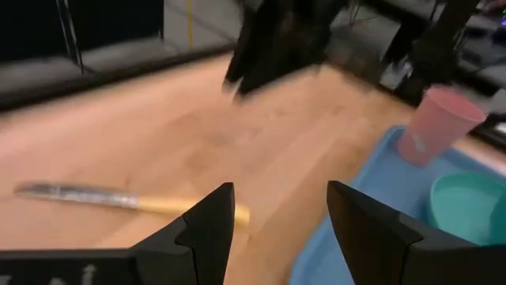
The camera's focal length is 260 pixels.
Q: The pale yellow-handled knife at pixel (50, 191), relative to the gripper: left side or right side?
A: left
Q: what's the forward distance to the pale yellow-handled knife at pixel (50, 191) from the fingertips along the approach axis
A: 0.108 m
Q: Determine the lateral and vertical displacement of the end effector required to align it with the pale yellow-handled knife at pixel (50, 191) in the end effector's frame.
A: left by 0.200 m, down by 0.064 m
